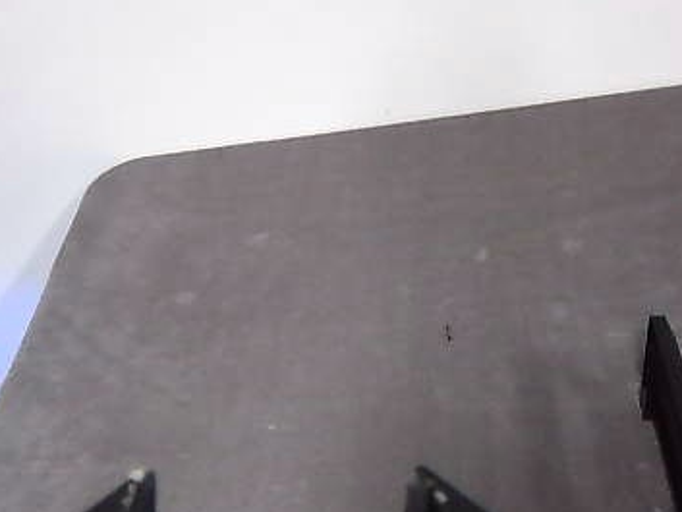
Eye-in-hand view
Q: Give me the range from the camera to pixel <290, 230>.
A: 76.0 centimetres
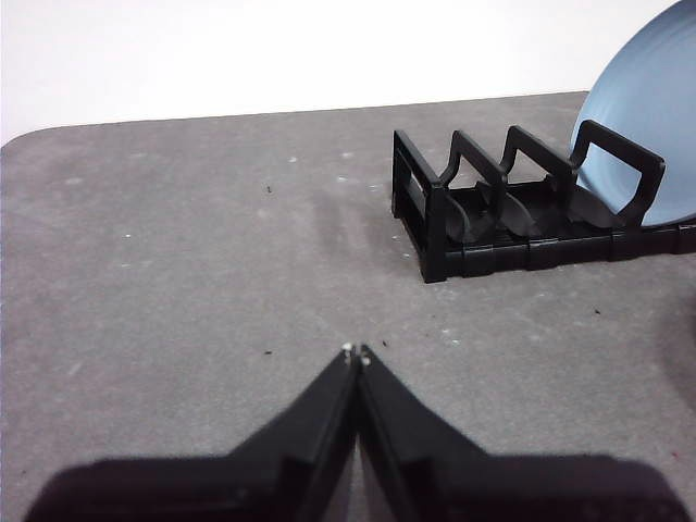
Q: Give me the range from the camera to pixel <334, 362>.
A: 11.7 centimetres
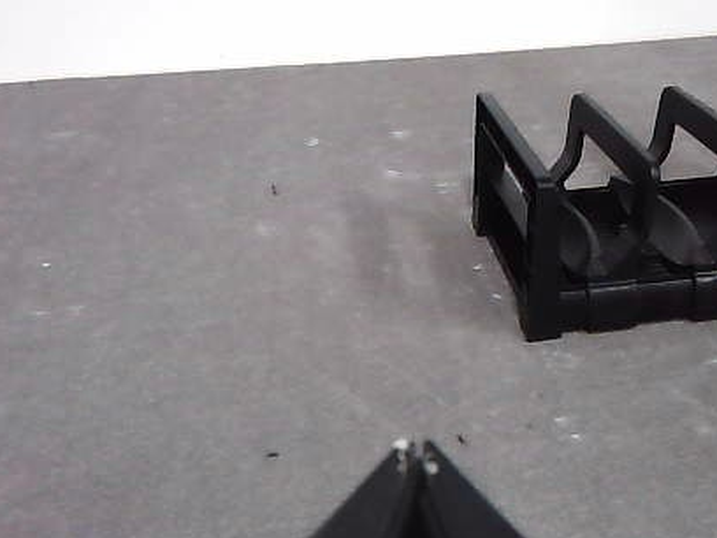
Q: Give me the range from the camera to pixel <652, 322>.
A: 37.1 centimetres
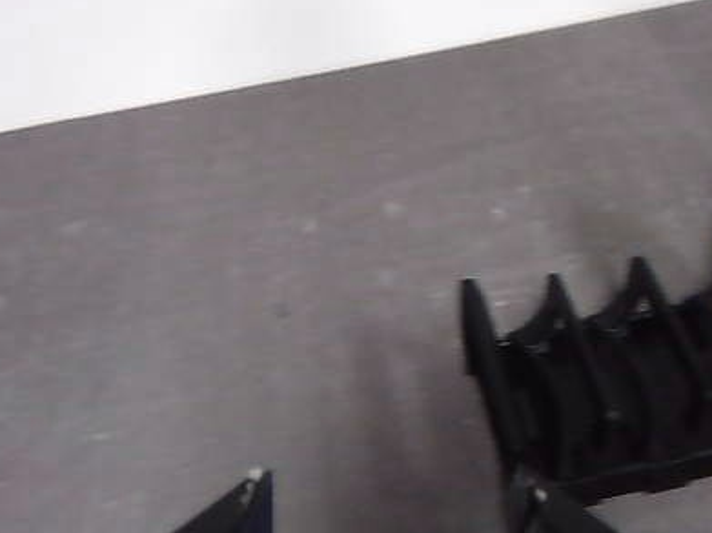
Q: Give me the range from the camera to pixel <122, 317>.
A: 61.0 centimetres
